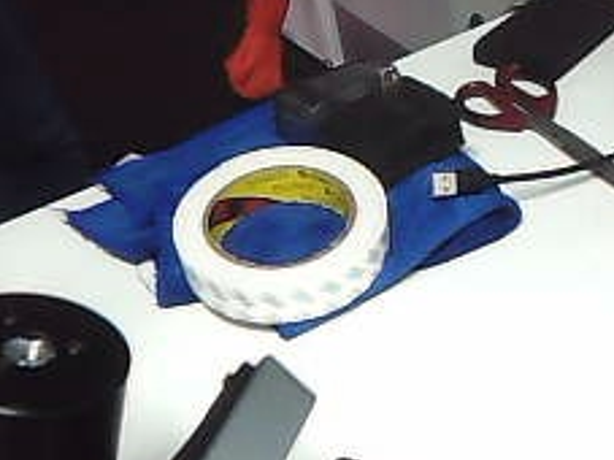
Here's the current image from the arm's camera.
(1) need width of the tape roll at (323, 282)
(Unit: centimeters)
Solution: ~11.6 cm
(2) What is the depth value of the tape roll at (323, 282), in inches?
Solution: ~25.5 in
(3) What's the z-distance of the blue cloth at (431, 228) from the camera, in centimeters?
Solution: ~69.2 cm
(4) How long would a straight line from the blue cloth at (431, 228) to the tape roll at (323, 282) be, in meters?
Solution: ~0.078 m
